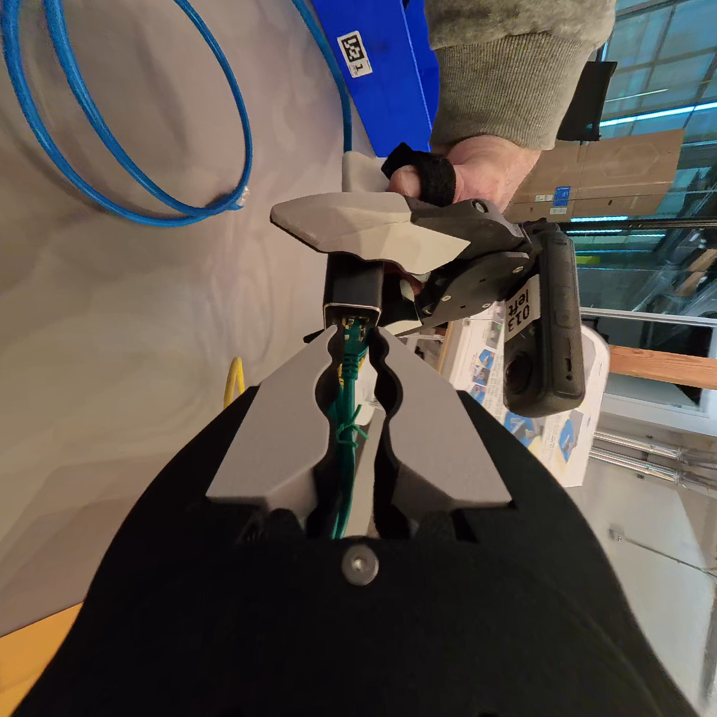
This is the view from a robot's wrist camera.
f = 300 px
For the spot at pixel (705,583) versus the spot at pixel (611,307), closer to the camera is the spot at pixel (705,583).
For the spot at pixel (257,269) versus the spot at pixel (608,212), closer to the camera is the spot at pixel (257,269).
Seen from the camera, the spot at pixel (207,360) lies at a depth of 1.0 feet.
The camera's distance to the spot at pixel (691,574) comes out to 10.4 feet.
